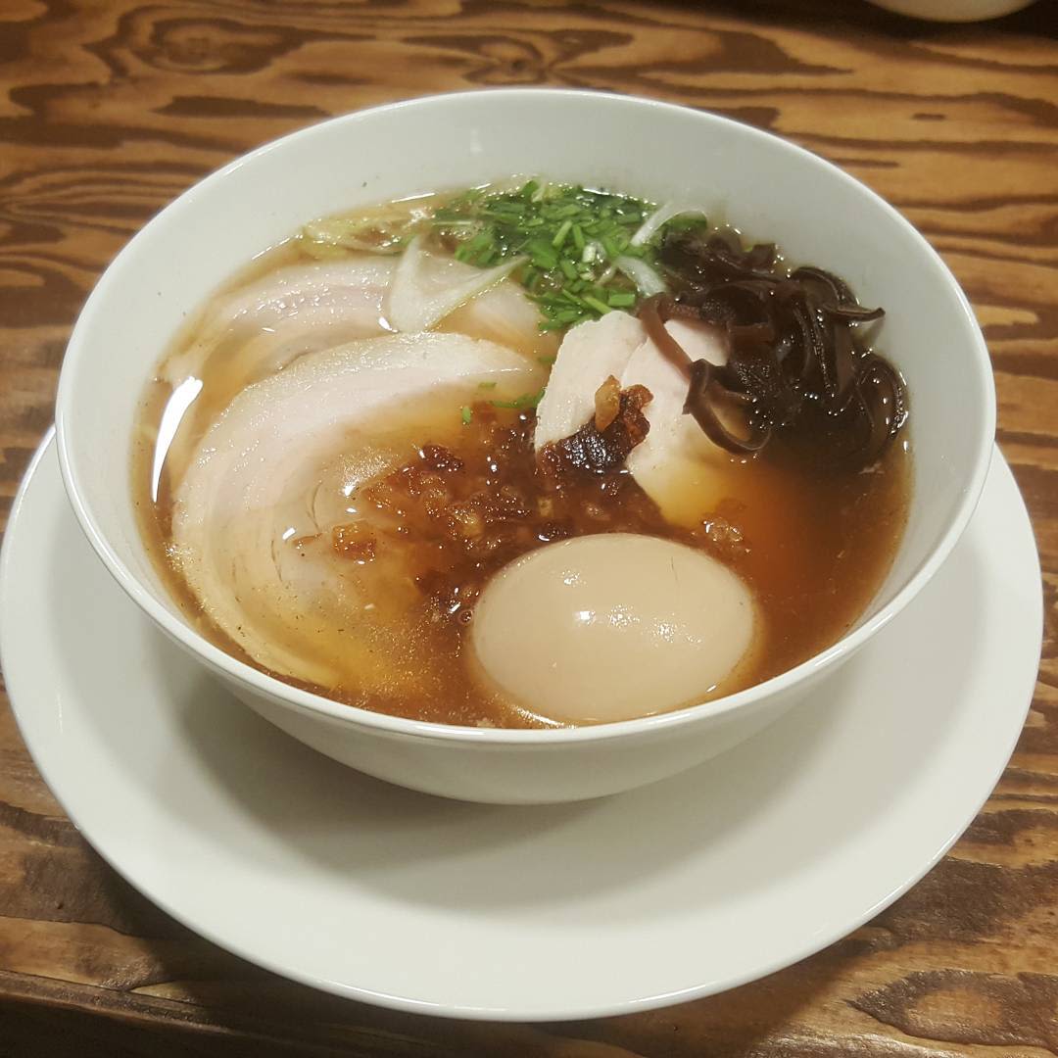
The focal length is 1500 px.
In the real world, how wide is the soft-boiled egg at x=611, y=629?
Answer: approximately 3.6cm
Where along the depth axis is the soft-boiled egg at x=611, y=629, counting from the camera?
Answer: approximately 28.5cm
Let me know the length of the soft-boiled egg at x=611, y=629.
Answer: approximately 5.5cm
